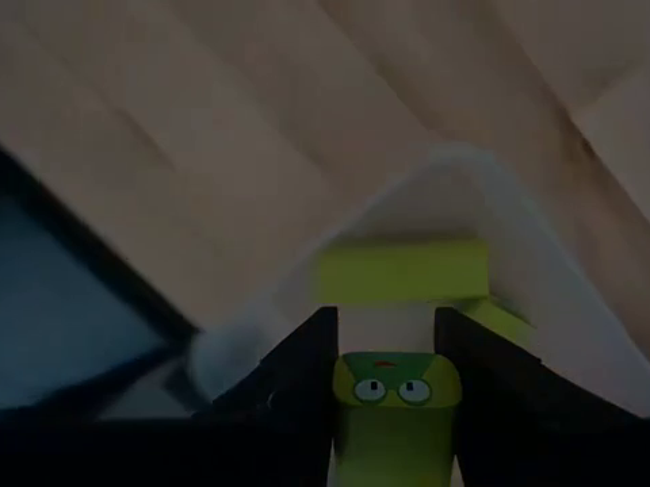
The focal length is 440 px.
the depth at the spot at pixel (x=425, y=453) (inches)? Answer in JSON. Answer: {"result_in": 3.1}
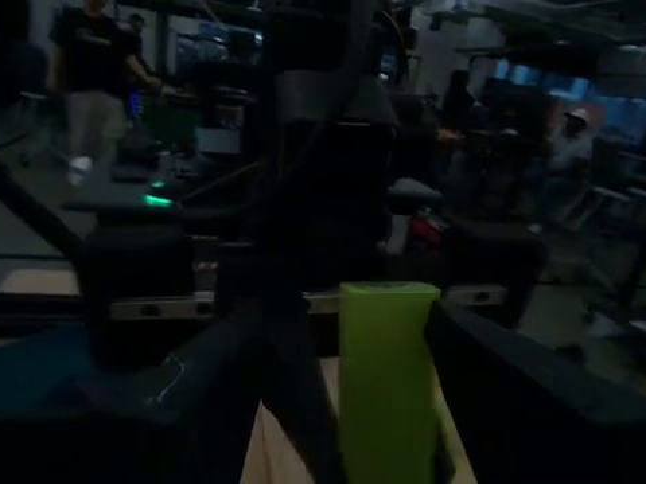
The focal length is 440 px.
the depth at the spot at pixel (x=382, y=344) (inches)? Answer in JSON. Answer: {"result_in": 4.1}
